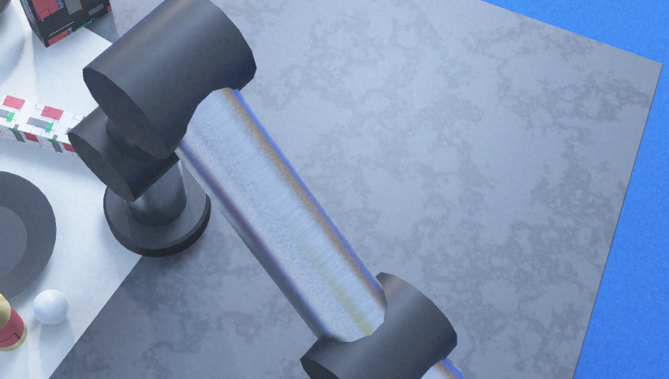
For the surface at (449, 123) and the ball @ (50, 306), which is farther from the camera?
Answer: The surface at (449, 123).
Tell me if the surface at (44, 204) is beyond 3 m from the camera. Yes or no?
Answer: No.
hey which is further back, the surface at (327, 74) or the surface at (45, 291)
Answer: The surface at (327, 74).
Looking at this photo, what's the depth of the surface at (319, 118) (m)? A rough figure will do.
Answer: 1.2 m.
